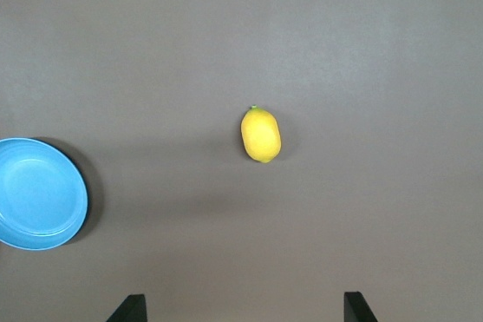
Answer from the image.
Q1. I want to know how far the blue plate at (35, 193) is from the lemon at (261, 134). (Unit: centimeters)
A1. Looks like 41.3 cm.

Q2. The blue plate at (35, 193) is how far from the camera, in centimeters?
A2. I'd say 58.1 cm.

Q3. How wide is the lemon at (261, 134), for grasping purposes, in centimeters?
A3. Roughly 6.0 cm.

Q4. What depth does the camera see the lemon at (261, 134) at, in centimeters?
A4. 51.7 cm, roughly.

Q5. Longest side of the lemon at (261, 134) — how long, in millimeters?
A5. 91 mm or so.

